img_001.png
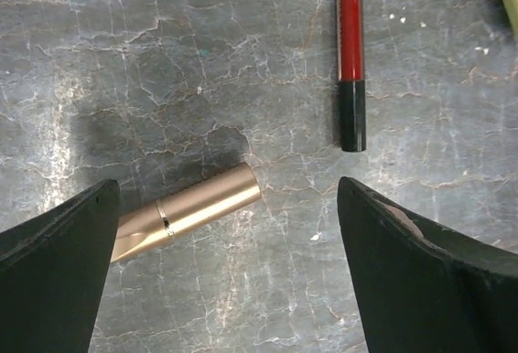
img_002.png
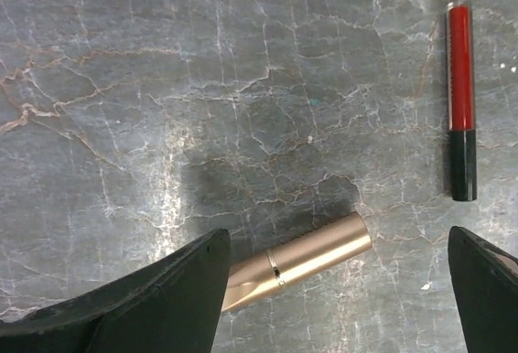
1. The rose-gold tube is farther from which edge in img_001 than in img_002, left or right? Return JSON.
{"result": "right"}
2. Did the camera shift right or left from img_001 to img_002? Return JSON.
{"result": "left"}
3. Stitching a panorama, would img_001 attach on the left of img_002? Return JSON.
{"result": "no"}
